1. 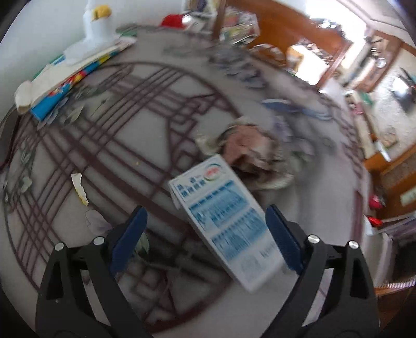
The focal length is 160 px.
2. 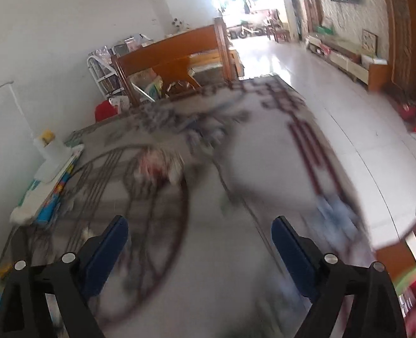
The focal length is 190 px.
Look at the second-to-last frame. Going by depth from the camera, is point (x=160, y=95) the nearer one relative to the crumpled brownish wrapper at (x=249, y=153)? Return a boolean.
false
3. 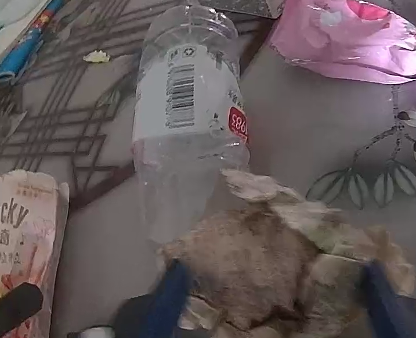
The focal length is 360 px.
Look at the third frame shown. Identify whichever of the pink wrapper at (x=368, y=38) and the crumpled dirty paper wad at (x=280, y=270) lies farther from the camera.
Looks like the pink wrapper.
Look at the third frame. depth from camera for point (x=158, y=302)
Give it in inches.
3.6 in from the camera.
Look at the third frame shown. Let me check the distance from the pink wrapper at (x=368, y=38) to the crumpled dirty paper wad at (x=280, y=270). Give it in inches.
I'd say 5.4 in.
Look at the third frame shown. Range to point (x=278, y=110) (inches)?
8.6 in.
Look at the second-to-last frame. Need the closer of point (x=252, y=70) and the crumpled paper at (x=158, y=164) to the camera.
Closer: the crumpled paper at (x=158, y=164)
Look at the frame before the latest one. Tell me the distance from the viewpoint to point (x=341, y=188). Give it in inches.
About 8.8 in from the camera.
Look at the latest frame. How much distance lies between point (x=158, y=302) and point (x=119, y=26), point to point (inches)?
I'd say 13.7 in.
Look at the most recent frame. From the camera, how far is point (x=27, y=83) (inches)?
16.0 in, roughly.
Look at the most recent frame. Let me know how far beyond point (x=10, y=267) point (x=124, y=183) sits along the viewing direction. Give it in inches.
Looks like 1.9 in.
